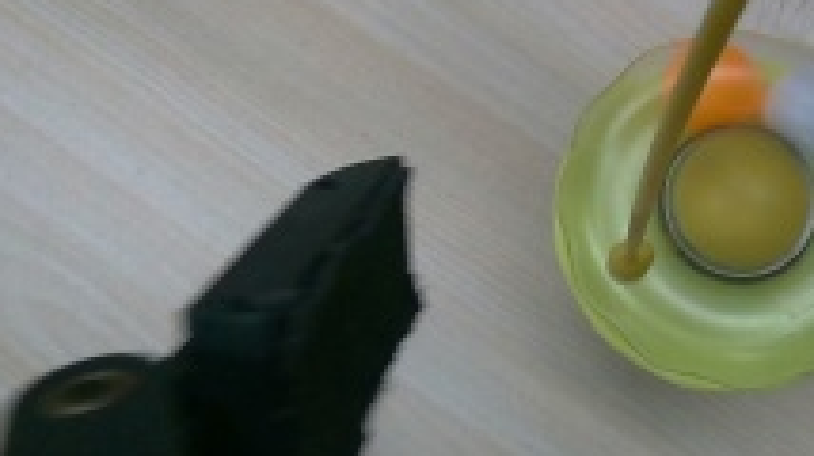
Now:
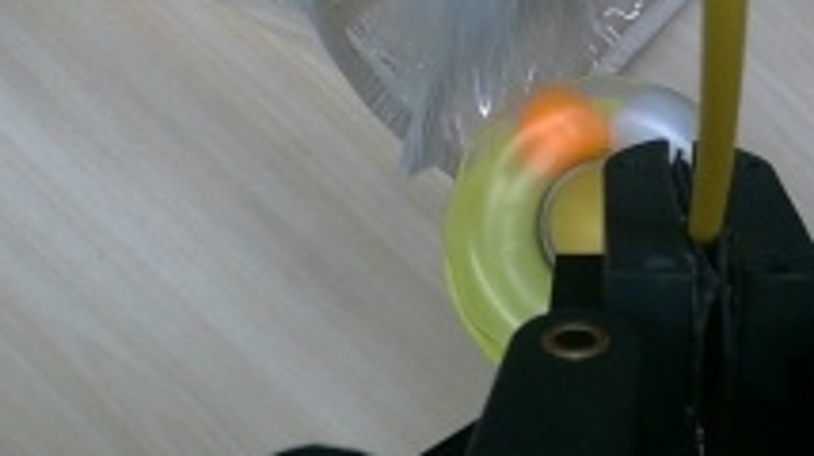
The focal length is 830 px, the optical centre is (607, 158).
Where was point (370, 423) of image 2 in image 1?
hidden
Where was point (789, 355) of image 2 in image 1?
on the gripper
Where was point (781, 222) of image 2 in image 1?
on the gripper
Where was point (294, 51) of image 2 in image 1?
out of view
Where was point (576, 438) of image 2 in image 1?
on the gripper
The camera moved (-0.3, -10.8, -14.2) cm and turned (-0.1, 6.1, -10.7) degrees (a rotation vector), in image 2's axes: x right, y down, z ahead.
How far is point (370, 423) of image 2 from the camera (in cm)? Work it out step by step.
In image 1: hidden, so can't triangulate
Estimated depth ≈ 37.9 cm
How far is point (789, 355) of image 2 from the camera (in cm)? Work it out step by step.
In image 1: it moves with the camera, so can't triangulate
Estimated depth ≈ 8.1 cm
